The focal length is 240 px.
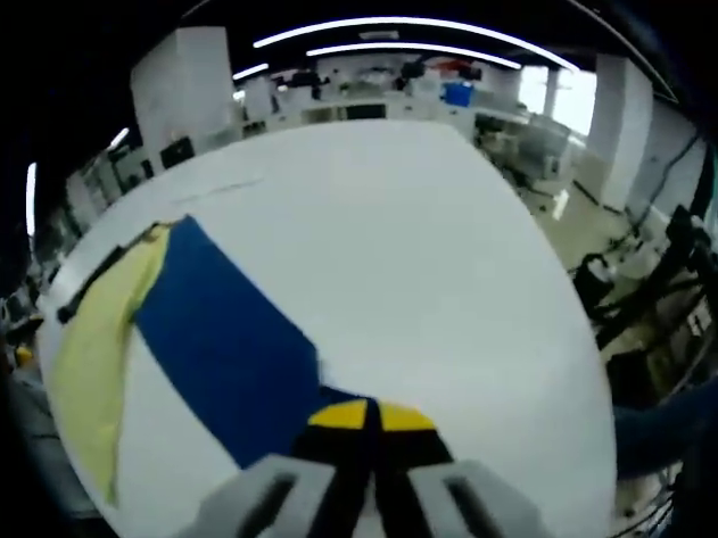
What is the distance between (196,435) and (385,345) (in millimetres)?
154

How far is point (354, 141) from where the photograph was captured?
54.7 centimetres

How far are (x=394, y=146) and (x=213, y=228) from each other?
411mm

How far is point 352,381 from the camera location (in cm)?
13.7

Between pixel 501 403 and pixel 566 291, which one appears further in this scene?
pixel 566 291

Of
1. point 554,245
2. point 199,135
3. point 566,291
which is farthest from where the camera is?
point 199,135

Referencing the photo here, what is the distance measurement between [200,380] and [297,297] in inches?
4.18

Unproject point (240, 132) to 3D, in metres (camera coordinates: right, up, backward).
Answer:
(-1.494, 1.769, -2.404)

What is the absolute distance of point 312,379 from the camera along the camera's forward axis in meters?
0.136

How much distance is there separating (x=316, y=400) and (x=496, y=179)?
0.421 m

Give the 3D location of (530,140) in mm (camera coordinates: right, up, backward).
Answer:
(1523, 1224, -1519)

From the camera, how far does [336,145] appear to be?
1.762ft

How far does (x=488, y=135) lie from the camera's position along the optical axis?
7.228 ft

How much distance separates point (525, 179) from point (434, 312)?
2141 mm

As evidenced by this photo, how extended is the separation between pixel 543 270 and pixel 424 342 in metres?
0.155

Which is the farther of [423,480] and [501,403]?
[501,403]

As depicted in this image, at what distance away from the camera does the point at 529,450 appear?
0.277ft

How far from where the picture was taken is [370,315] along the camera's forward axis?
6.77 inches

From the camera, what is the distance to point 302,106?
1.957m

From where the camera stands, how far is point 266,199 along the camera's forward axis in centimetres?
34.0

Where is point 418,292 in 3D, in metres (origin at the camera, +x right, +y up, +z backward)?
(0.047, -0.019, -0.183)

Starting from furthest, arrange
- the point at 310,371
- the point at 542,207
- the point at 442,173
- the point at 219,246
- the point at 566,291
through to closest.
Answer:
1. the point at 542,207
2. the point at 442,173
3. the point at 219,246
4. the point at 566,291
5. the point at 310,371

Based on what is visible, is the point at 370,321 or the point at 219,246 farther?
the point at 219,246
